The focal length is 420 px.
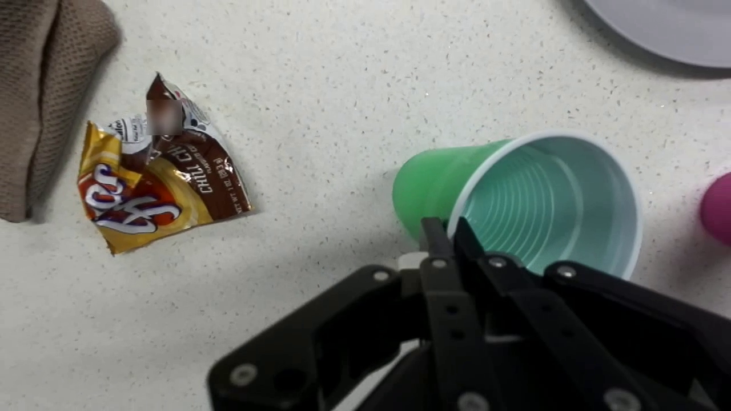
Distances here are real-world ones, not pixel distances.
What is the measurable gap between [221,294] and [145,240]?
0.07m

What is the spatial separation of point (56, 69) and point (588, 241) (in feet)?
1.16

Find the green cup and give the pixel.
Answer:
(426, 176)

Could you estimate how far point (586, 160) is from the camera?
18.4 centimetres

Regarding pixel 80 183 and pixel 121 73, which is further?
pixel 121 73

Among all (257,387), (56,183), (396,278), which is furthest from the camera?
(56,183)

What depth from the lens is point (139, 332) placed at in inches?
14.46

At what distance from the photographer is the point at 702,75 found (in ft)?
0.93

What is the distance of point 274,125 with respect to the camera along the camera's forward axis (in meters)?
0.31

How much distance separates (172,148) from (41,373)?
10.79 inches

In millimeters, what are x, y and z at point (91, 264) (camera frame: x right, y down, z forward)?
(-235, 54, 353)

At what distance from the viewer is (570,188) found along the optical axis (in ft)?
0.66

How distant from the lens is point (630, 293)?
0.362ft

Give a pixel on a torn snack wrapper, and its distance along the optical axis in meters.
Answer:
[171, 188], 0.307 meters

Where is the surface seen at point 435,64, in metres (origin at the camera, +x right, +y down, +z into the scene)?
(0.046, -0.096, 0.293)

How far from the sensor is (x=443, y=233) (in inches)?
5.99

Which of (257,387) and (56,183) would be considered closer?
(257,387)

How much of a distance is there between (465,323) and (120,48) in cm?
32.6

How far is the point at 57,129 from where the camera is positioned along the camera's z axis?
0.30m
